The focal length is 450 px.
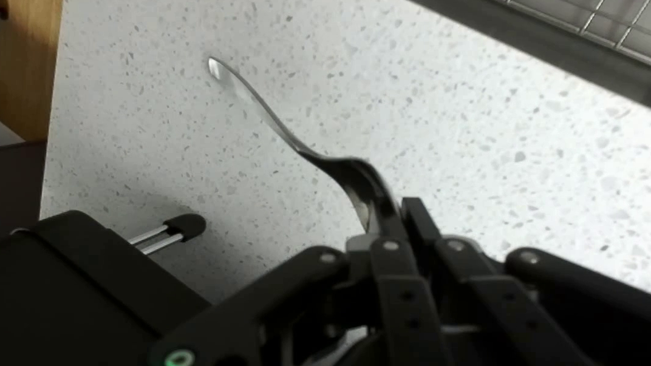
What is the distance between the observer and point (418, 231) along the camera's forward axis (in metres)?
0.147

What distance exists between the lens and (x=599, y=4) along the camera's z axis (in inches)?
13.69

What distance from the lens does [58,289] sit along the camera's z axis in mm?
194

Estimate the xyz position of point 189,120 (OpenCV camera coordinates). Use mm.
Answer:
(-83, -38, 268)

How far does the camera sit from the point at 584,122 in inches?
6.95

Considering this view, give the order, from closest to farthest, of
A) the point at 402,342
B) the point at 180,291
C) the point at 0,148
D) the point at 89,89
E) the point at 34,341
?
the point at 402,342 < the point at 34,341 < the point at 180,291 < the point at 89,89 < the point at 0,148

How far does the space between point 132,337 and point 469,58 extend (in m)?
0.184

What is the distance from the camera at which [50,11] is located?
1.694 m

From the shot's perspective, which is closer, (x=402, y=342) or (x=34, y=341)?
(x=402, y=342)

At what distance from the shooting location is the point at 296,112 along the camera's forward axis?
23.3cm

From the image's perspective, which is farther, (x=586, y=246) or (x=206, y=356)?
(x=586, y=246)

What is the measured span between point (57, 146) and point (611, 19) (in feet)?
1.420

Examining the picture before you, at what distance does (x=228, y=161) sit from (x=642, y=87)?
303 millimetres

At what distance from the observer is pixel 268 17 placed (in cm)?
22.7

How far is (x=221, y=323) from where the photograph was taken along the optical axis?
9.4cm

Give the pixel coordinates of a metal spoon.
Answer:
(263, 107)

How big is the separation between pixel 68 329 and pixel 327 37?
0.171m

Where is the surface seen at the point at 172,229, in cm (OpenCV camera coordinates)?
(-9.2, 2.8, 26.4)
